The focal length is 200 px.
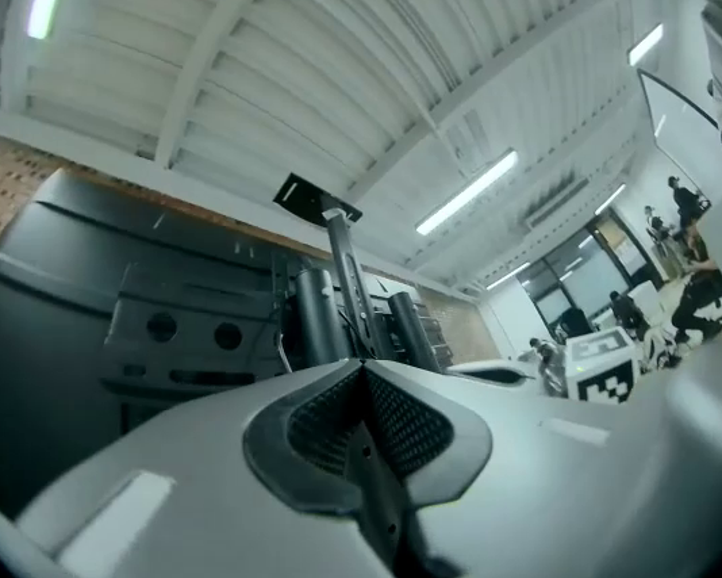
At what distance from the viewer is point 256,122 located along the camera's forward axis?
36.59 inches

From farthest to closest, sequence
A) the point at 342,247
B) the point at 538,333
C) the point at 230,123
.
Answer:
the point at 538,333
the point at 230,123
the point at 342,247

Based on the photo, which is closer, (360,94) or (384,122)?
(360,94)

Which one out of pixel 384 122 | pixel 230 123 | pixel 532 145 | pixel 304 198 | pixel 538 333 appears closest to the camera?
pixel 304 198

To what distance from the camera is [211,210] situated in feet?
3.531

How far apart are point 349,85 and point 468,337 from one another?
11.964 ft

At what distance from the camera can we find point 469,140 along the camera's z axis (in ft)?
4.407

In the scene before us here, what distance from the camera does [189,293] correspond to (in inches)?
6.83

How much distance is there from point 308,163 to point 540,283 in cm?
502.2

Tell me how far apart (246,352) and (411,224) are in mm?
2251

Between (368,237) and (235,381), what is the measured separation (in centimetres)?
212.3

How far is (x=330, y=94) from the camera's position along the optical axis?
908 millimetres

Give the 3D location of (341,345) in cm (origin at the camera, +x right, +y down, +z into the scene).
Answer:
(-2.2, 6.5, 23.0)

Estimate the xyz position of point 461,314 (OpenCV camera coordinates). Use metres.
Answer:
(1.881, 0.513, 3.610)

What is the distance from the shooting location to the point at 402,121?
1.170 meters

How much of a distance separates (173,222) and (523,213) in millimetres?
3699

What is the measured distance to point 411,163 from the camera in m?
1.455

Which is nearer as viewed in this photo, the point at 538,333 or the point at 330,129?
the point at 330,129

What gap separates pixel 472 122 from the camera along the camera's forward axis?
120.2 centimetres

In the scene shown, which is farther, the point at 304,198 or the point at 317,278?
the point at 304,198

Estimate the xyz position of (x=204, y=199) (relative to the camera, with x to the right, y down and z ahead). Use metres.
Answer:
(-1.034, -0.559, 1.053)

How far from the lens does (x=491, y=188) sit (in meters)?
1.945

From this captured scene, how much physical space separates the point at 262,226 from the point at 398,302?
1.348 m
